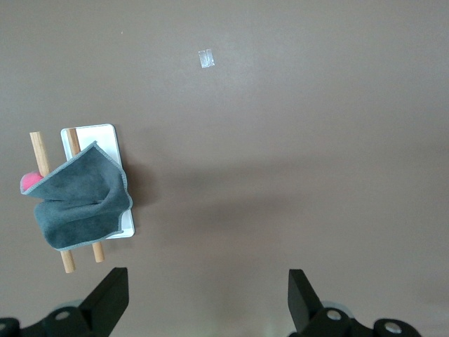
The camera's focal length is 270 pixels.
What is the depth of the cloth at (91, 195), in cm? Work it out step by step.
True size ≈ 15.0 cm
Endpoints: (38, 223), (126, 177)
Size in pixels = √((126 - 38)² + (223 - 177)²) = 99 px
Depth = focal length × true size / size in pixels = 270 × 15.0 / 99 = 40.9 cm
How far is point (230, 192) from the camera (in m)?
0.553
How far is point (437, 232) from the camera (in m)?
0.567
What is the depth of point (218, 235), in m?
0.574
